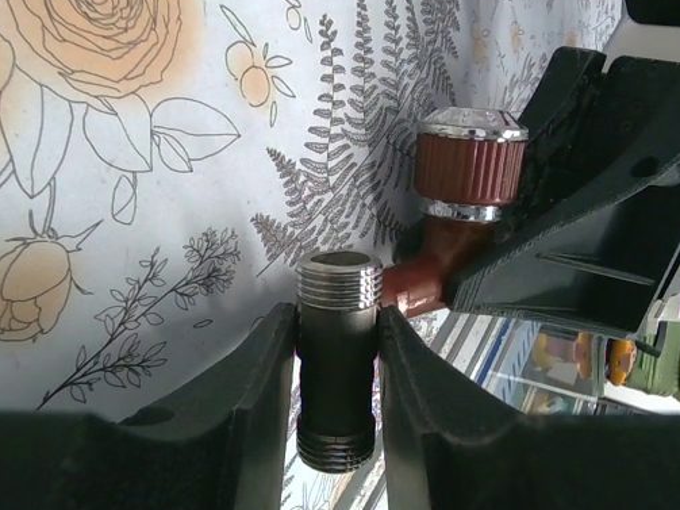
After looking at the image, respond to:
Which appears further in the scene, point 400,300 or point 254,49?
point 400,300

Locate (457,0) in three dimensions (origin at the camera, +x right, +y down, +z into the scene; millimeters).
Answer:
(51, -110, 224)

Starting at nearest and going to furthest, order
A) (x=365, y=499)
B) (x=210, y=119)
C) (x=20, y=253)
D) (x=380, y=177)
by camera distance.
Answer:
(x=20, y=253), (x=210, y=119), (x=380, y=177), (x=365, y=499)

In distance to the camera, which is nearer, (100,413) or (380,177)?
(100,413)

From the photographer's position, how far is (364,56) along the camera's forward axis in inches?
6.80

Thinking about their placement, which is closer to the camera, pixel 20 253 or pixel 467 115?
pixel 20 253

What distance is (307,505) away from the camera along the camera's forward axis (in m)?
0.183

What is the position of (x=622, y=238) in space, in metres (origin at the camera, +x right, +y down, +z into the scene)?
(0.108, -0.006, 0.198)

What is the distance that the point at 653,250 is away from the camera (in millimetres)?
192

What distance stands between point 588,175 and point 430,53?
8.4 cm

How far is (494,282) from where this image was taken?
18.0 centimetres

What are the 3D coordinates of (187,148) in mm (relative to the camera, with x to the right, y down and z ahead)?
(-35, -24, 120)

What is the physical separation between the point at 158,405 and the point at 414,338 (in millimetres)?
55

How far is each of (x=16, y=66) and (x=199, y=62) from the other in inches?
1.57

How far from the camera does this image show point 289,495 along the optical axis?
173mm

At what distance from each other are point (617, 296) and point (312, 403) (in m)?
0.139

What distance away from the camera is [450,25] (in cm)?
22.2

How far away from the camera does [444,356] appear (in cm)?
26.7

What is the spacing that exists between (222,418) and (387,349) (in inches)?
1.79

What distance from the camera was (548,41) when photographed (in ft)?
1.133

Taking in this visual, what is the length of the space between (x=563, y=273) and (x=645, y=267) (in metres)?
0.032

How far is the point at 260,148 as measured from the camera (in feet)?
0.457

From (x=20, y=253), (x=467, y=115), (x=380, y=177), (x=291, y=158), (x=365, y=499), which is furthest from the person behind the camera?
(x=365, y=499)
